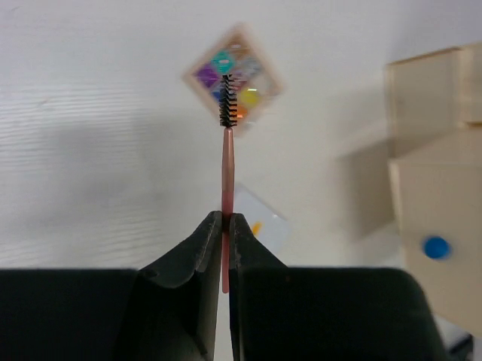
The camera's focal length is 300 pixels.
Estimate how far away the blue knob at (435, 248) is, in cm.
24.0
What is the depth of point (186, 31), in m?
0.236
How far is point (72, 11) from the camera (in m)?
0.199
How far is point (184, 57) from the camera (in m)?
0.238
